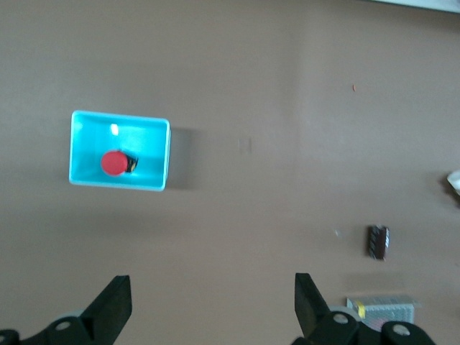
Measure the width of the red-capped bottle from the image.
About 51 mm, judging by the image.
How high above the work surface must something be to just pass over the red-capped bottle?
Its top is 78 mm up.
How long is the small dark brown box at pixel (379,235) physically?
64 mm or so.
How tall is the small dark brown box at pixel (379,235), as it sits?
It's 25 mm tall.
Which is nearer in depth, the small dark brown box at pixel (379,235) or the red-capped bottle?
The red-capped bottle is nearer.
